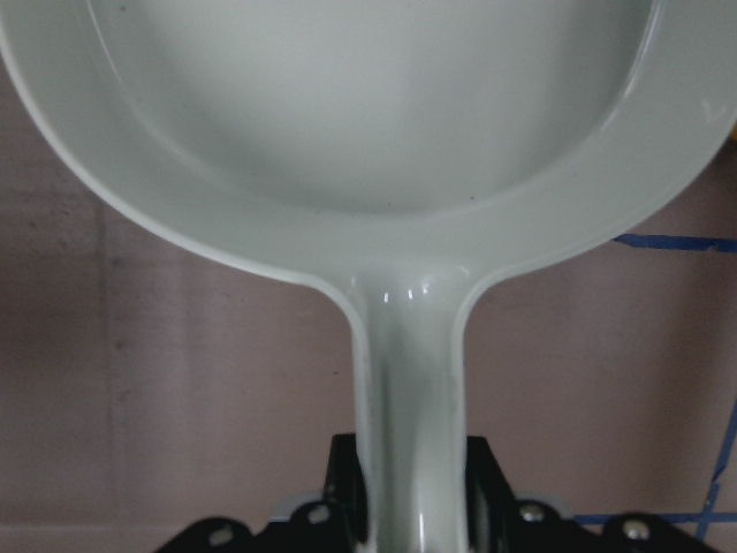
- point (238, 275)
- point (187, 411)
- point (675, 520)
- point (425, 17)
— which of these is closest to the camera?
point (425, 17)

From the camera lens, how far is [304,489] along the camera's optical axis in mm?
418

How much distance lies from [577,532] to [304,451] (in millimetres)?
321

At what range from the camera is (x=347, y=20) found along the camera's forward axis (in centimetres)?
19.3

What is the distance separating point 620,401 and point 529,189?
0.300 m

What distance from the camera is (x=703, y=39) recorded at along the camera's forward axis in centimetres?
17.7

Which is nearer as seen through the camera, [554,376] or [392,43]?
[392,43]

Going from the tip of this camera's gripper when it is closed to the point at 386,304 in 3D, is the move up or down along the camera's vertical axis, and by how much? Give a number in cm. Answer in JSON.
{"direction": "up", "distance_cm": 4.9}

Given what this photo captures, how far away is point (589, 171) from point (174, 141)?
147mm

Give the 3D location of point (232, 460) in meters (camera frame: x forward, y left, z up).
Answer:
(0.405, 0.105, -0.139)

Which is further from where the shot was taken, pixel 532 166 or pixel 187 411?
pixel 187 411

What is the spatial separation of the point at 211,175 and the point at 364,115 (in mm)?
61

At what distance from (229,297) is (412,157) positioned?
0.211 metres

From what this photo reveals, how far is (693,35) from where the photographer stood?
180mm

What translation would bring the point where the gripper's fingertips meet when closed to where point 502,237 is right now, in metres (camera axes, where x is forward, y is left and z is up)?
(0.012, -0.030, 0.070)

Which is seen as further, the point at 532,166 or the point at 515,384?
the point at 515,384

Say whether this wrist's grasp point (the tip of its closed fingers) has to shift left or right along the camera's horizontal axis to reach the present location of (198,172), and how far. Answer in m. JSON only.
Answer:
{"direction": "left", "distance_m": 0.075}

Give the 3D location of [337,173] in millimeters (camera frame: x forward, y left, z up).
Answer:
(202, 12, 39)

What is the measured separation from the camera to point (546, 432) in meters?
0.425

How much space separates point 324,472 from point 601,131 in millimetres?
326

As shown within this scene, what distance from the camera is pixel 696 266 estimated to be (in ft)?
1.307

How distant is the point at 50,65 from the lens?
16.3 centimetres

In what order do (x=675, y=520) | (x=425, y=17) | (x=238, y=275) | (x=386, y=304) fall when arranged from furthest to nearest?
(x=675, y=520)
(x=238, y=275)
(x=425, y=17)
(x=386, y=304)

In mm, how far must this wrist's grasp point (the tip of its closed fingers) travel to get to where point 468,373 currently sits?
253

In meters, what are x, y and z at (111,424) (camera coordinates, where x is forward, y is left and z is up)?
(0.387, 0.188, -0.107)

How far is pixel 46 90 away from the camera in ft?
0.516

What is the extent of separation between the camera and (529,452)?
0.429m
